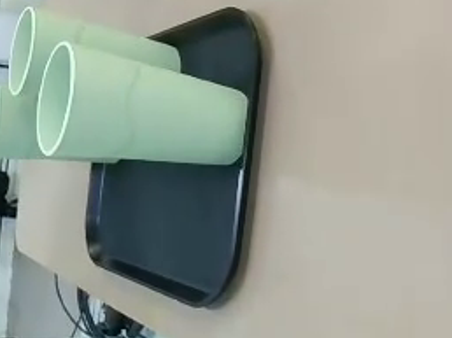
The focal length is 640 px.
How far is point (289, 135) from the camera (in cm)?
46.9
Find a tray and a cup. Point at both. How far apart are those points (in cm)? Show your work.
Tray: pixel (165, 221), depth ~ 63.3 cm
Cup: pixel (111, 107), depth ~ 44.2 cm
Offset across the image ~ 8.2 cm
Depth offset = 63.3 - 44.2 = 19.1 cm
Total distance = sqrt(offset across the image**2 + depth offset**2) = sqrt(8.2**2 + 19.1**2) = 20.8 cm
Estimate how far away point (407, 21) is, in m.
0.366
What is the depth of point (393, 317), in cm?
37.0
